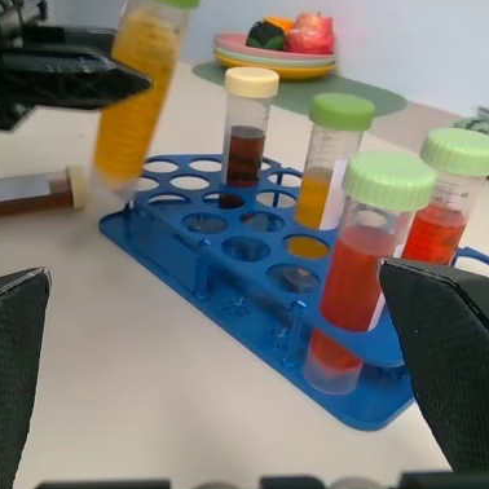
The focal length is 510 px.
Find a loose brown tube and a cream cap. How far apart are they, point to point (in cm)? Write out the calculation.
Loose brown tube: pixel (13, 194), depth ≈ 37.6 cm
Cream cap: pixel (252, 83), depth ≈ 31.2 cm
Difference across the image ≈ 17.7 cm
Depth difference = 37.6 - 31.2 = 6.4 cm
Distance = sqrt(difference across the image^2 + depth difference^2) = sqrt(17.7^2 + 6.4^2) = 18.8 cm
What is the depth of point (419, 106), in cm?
71.7
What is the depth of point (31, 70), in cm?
22.8
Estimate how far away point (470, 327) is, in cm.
7.3
